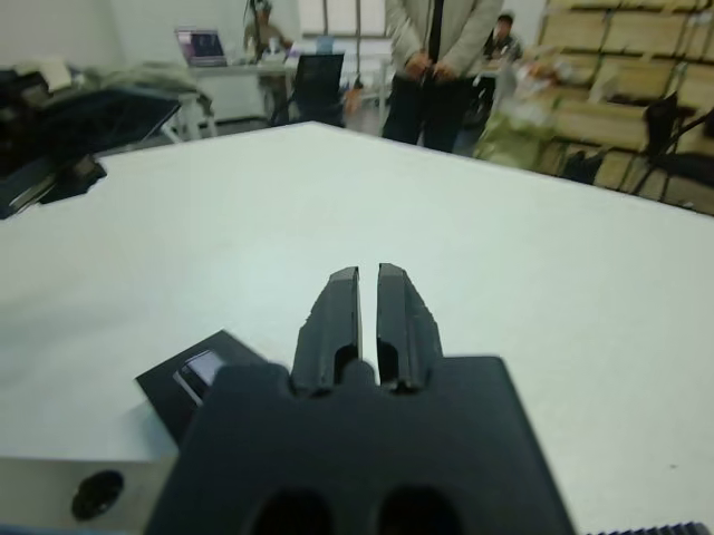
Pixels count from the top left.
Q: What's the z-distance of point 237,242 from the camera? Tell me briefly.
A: About 359 millimeters from the camera.
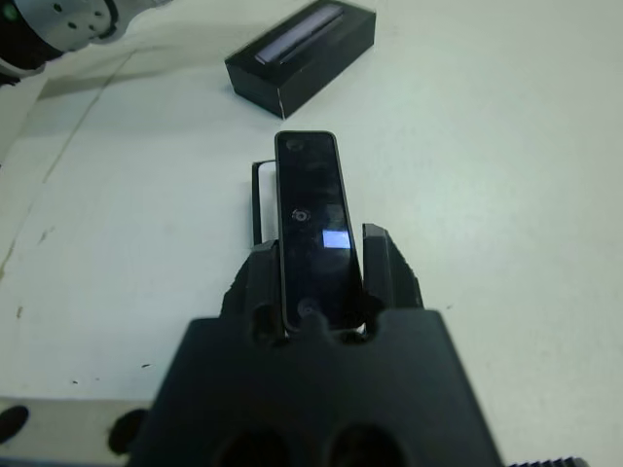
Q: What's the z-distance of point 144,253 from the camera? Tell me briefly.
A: About 169 millimeters from the camera.
